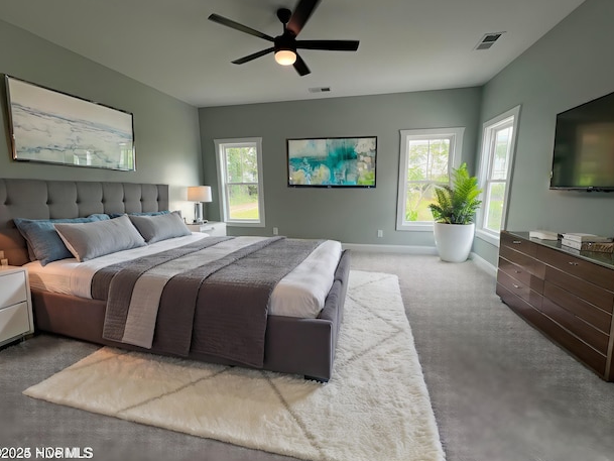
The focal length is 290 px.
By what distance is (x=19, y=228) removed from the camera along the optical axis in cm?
257

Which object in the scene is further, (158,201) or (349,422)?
(158,201)

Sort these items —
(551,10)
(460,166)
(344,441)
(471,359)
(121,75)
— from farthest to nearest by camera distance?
(460,166) > (121,75) > (551,10) > (471,359) > (344,441)

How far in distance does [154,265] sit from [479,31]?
3738mm

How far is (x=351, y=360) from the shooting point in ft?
6.52

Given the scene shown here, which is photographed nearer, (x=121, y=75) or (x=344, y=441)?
(x=344, y=441)

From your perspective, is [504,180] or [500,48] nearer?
[500,48]

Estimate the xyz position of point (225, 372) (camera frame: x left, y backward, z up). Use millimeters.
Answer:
(531, -1882, -929)

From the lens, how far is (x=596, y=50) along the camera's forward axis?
89.2 inches

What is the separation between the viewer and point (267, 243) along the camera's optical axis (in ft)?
10.5

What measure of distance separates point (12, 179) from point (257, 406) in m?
2.99

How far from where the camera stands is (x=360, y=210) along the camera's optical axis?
5204 mm

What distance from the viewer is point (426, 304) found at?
2978 millimetres

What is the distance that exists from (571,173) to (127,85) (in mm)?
5115

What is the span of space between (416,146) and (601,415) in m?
4.21

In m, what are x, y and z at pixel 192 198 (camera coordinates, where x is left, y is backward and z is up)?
(1.93, -4.90, 0.54)

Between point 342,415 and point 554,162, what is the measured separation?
291 centimetres

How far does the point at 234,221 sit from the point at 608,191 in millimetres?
5315

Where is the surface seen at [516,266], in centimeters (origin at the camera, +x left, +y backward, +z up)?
(-202, -272, -35)

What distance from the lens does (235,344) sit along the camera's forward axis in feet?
5.95

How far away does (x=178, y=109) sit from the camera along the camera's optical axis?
5.03 meters

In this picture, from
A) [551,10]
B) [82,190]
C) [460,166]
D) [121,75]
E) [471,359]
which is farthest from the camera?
[460,166]

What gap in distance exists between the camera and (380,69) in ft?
12.4
